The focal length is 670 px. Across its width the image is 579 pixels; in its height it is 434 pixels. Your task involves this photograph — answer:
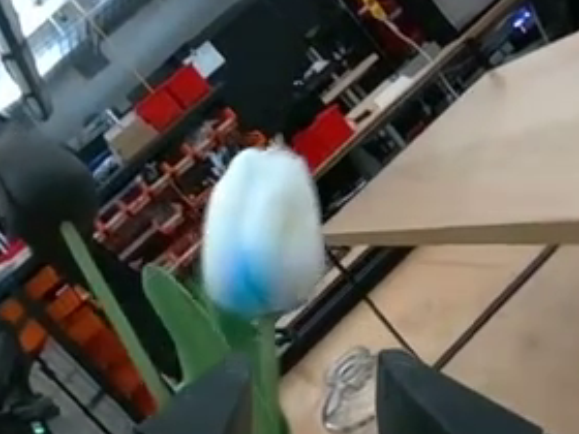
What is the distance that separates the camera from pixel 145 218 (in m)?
2.412

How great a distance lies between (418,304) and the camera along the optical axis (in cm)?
66.2

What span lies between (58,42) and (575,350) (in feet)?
14.542

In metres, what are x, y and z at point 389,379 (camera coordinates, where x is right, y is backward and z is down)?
(0.014, -0.096, 0.023)

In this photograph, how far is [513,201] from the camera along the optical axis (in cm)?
29.5

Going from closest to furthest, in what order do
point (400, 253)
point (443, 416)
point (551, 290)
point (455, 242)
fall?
point (443, 416) → point (455, 242) → point (551, 290) → point (400, 253)

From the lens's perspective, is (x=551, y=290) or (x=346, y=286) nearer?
(x=551, y=290)

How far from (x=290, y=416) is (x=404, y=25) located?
93.12 inches

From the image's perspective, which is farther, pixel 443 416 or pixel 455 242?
pixel 455 242

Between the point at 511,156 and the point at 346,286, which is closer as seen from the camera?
the point at 511,156

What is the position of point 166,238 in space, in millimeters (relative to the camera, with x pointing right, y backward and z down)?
(-452, -2430, 81)

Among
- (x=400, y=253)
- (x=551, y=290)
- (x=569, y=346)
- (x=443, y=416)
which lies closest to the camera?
(x=443, y=416)

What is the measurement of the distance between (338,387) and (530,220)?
0.192 metres

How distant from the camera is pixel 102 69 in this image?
14.663 ft

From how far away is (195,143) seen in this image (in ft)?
7.856

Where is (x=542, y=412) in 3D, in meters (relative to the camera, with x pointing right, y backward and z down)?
(0.152, -0.406, 0.118)

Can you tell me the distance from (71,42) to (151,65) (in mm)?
538

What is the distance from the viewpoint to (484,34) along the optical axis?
258.3 cm

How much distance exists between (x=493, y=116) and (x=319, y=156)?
6.656ft

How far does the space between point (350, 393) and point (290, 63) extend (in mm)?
4595

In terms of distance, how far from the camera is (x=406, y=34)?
277.1cm

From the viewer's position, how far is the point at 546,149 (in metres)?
0.319

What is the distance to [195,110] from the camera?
2391 millimetres
